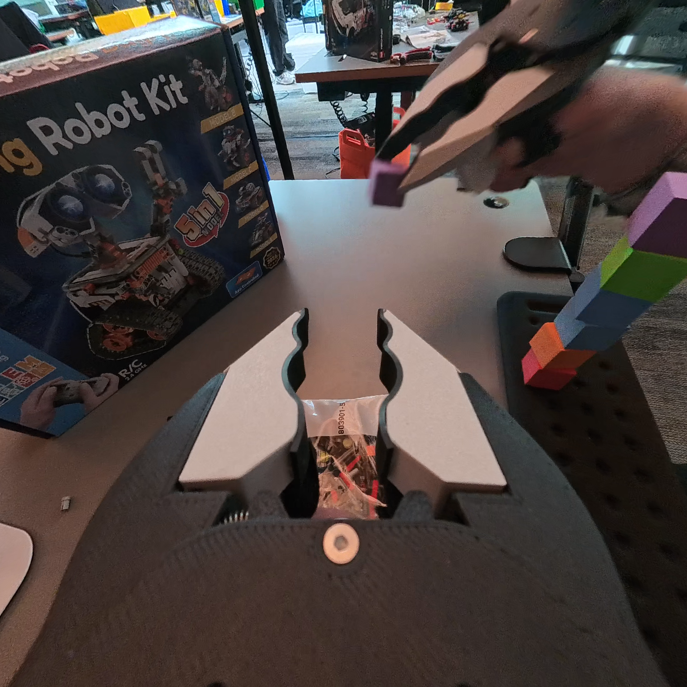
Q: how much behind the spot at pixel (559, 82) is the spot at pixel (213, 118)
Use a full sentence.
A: With the spot at pixel (559, 82) set to zero depth, the spot at pixel (213, 118) sits at 7.7 centimeters.
